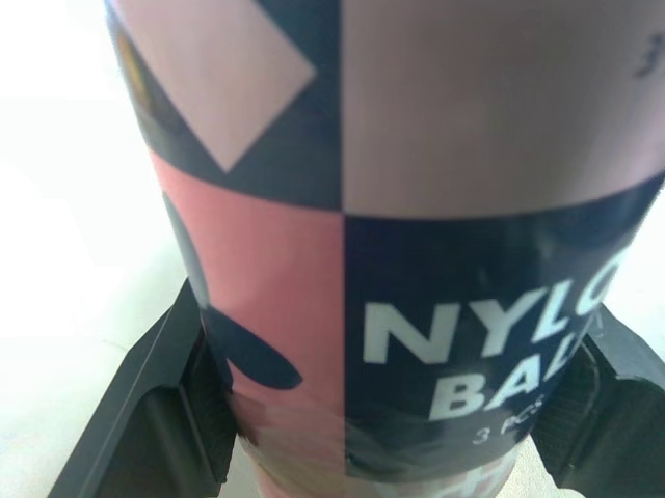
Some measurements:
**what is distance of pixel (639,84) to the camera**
About 1.5 inches from the camera.

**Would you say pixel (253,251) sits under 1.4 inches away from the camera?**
No.

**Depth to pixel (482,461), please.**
2.5 inches, roughly.

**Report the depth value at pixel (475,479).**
I'd estimate 2.6 inches.

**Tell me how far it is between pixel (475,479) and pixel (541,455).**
Straight line: 0.5 inches.

